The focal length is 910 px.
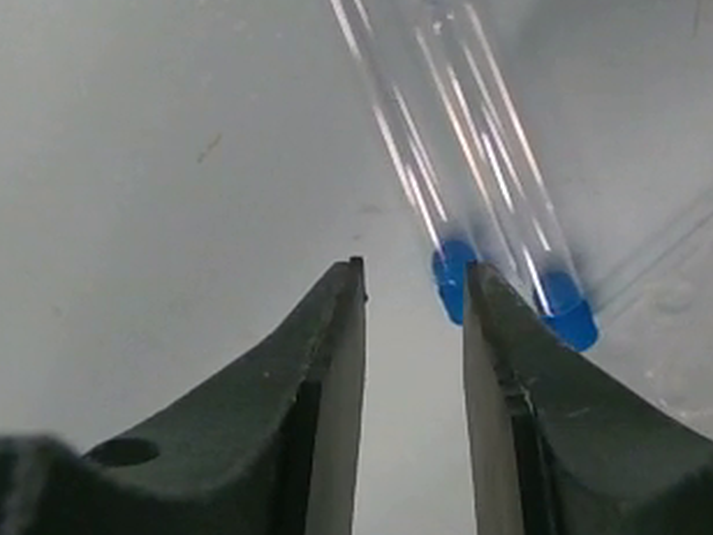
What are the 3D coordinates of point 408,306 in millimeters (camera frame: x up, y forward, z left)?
(-9, 224, -13)

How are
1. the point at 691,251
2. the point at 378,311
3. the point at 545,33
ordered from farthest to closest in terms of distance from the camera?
the point at 378,311 → the point at 691,251 → the point at 545,33

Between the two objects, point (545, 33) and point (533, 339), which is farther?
point (545, 33)

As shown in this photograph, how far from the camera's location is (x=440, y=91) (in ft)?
0.63

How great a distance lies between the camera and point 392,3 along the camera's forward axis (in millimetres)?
184

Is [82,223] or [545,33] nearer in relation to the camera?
[545,33]

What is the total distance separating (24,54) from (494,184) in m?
0.11

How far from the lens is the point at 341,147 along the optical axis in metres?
0.20

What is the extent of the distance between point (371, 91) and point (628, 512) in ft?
0.52

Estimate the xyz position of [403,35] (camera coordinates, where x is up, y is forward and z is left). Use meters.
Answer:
(0.049, 0.188, -0.010)

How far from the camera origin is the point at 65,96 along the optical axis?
0.685ft

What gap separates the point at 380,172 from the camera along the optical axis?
0.674 feet

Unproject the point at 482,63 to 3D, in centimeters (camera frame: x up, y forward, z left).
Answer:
(4.3, 18.8, -2.7)

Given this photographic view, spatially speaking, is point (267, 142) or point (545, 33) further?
point (267, 142)

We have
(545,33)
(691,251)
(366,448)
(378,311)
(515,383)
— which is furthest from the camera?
(366,448)

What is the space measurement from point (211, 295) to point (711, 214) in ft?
0.40

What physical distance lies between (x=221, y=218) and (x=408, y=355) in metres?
0.06

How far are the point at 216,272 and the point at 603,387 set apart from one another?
0.15 meters

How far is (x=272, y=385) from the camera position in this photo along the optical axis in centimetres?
9.4

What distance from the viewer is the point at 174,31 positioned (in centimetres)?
19.6

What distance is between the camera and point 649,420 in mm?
82

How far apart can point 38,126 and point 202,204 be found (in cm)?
4.2

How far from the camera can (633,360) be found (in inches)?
8.70
